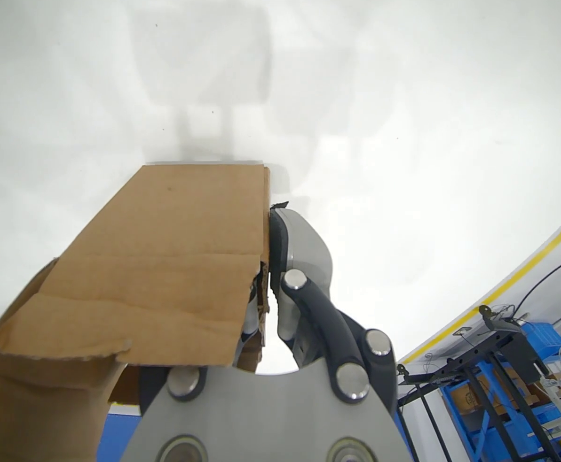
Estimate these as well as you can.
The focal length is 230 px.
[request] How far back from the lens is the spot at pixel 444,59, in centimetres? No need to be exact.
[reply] 12 centimetres.
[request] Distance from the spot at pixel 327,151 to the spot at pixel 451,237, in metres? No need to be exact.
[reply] 0.15 metres.
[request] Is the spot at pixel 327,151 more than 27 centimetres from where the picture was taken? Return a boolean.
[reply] False
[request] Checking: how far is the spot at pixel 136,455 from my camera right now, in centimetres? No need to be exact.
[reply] 5 centimetres.
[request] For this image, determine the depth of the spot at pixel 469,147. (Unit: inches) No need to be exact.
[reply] 6 inches.
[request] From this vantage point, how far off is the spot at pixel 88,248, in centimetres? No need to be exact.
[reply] 8 centimetres.
